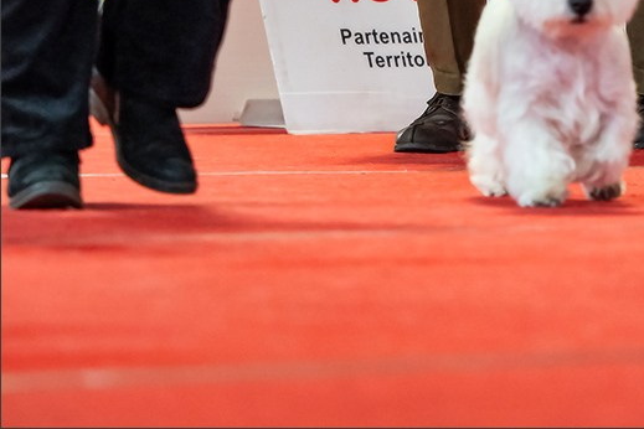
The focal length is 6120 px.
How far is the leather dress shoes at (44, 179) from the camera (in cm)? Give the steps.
Edge pixels: (7, 182), (80, 182)
Actual span: about 8.8 cm
Span in pixels = 80 - 7 = 73 px
Depth = focal length * actual span / span in pixels = 6120 * 8.8 / 73 = 737.8 cm
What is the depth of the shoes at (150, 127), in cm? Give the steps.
Edge pixels: (100, 75), (162, 194)
Actual span: about 16.4 cm
Span in pixels = sqrt((162 - 100)^2 + (194 - 75)^2) = 134 px
Depth = focal length * actual span / span in pixels = 6120 * 16.4 / 134 = 749.0 cm
